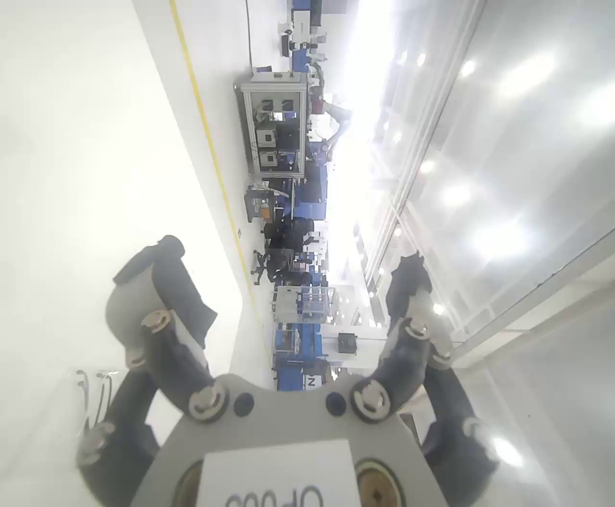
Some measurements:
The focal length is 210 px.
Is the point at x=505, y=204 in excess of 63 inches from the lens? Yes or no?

Yes

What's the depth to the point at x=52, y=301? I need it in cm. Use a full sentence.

The depth of the point at x=52, y=301 is 22.9 centimetres.

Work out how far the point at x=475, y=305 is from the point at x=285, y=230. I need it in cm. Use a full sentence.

The point at x=475, y=305 and the point at x=285, y=230 are 376.8 centimetres apart.

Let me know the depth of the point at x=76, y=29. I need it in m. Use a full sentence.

Seen from the camera, the point at x=76, y=29 lies at a depth of 0.245 metres.

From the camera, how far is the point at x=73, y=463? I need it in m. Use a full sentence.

The point at x=73, y=463 is at a depth of 0.240 metres.

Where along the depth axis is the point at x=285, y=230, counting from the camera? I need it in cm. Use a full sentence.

The z-distance from the camera to the point at x=285, y=230 is 424.0 centimetres.

